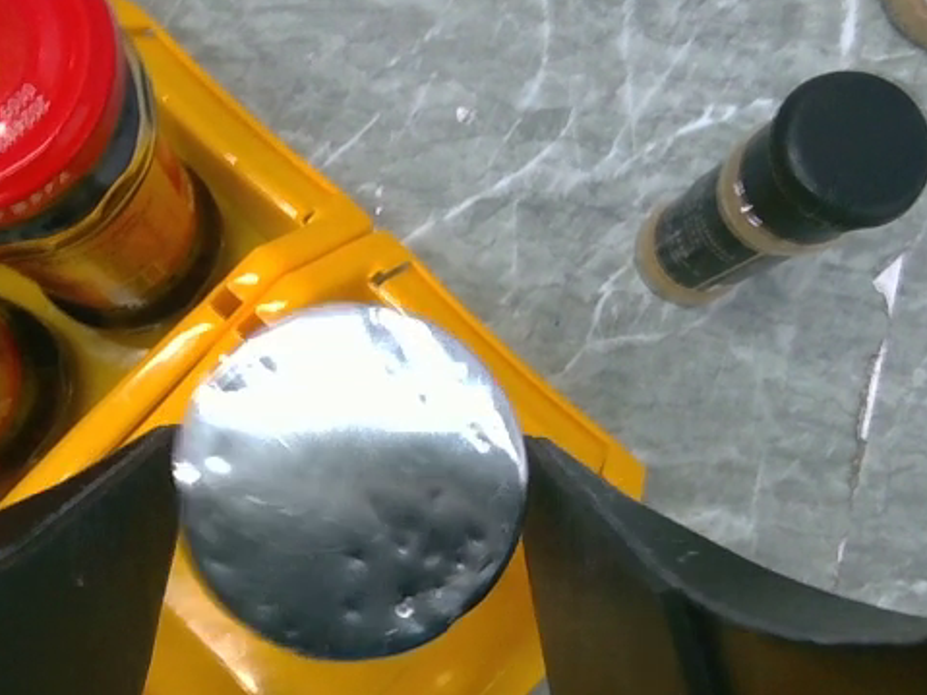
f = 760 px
[request] Does the silver-topped jar fit in 12 cm of space side to side?
[reply] Yes.
[request] How much distance separates the camera from the silver-topped jar? No need to be exact.
[reply] Approximately 12 cm.
